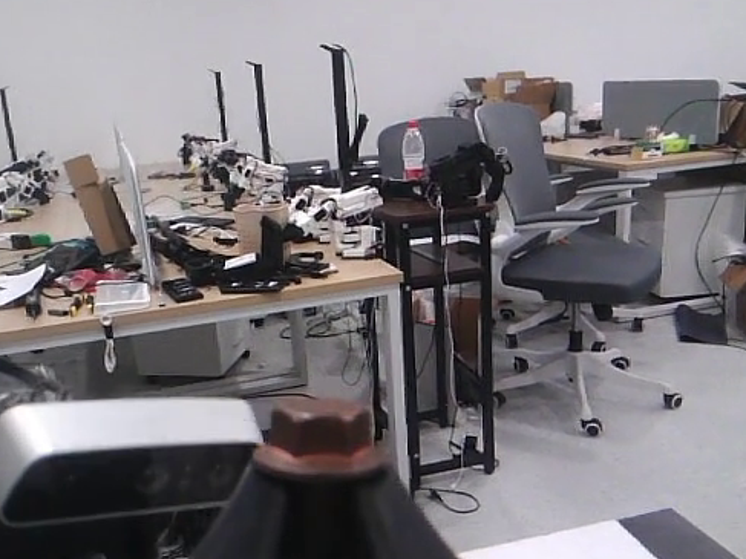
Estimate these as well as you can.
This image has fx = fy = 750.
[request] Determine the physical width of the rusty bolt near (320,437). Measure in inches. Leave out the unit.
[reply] 0.6
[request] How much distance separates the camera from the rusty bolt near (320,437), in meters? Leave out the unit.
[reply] 0.109
